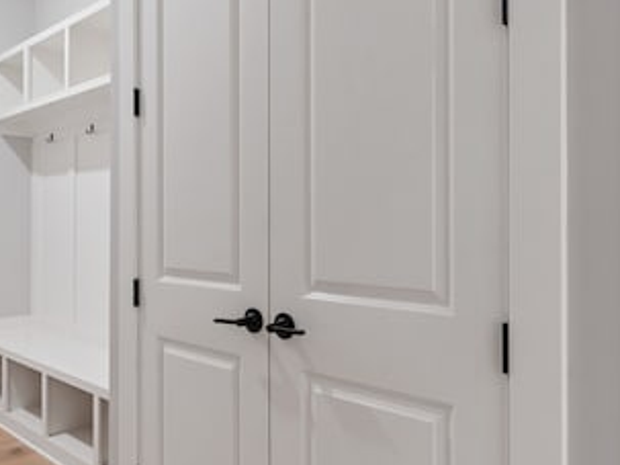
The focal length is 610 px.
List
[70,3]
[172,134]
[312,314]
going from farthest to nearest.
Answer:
[70,3] → [172,134] → [312,314]

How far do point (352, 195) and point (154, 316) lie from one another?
845mm

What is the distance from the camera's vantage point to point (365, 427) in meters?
1.35

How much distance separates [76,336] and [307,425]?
2391 mm

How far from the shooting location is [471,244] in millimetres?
1182

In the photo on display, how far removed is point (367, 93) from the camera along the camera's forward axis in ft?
4.38

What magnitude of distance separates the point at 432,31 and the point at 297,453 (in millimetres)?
1003

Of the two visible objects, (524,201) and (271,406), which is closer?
(524,201)

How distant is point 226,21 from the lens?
164 cm

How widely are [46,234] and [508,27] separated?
335 centimetres

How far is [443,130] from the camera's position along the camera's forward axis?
1.22 metres

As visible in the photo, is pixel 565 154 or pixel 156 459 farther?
pixel 156 459

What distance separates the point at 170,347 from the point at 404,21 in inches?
45.1

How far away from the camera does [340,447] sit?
4.59 feet

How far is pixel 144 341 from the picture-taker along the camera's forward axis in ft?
6.27

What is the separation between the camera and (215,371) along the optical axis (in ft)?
5.53

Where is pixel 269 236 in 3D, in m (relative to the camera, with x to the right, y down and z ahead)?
(-0.11, 0.01, 1.54)

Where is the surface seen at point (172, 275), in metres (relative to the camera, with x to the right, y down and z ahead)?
(-0.43, 0.13, 1.82)

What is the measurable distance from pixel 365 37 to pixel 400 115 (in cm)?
20

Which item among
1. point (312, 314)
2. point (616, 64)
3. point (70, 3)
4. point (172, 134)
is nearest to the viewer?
point (616, 64)

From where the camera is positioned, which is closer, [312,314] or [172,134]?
[312,314]

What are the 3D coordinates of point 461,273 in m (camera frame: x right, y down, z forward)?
(0.28, 0.08, 1.19)

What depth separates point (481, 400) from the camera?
117 cm
